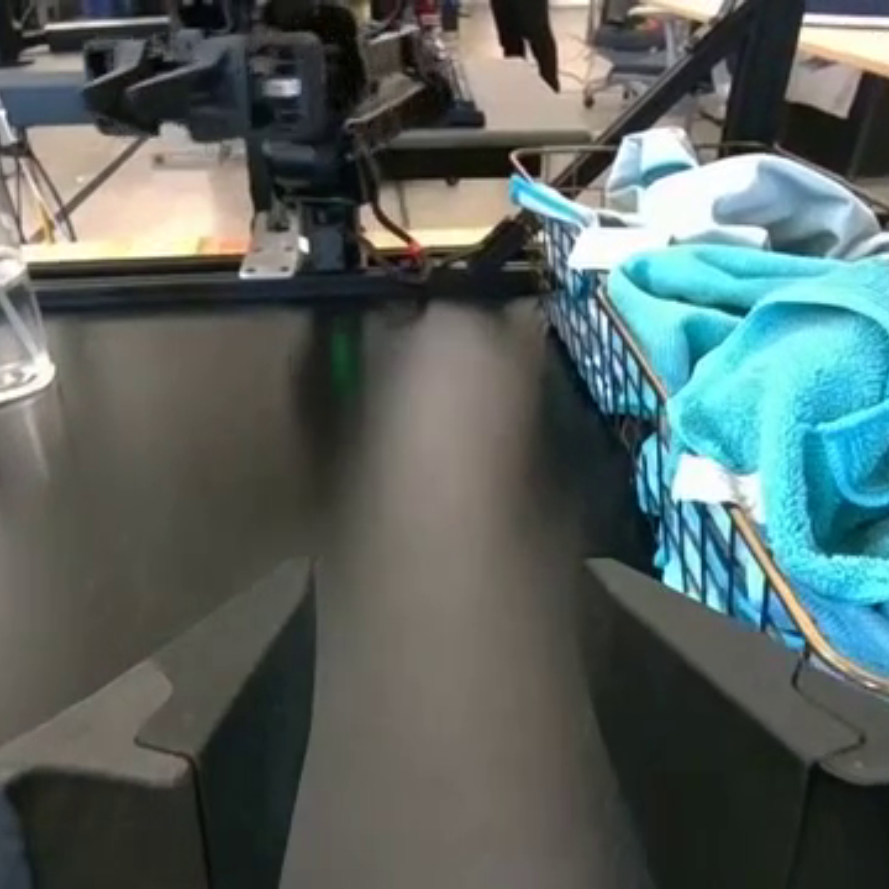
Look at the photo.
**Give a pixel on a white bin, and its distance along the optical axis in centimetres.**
There isn't a white bin in this view.

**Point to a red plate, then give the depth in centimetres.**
I don't see any red plate in this image.

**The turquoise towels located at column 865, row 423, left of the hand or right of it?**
right

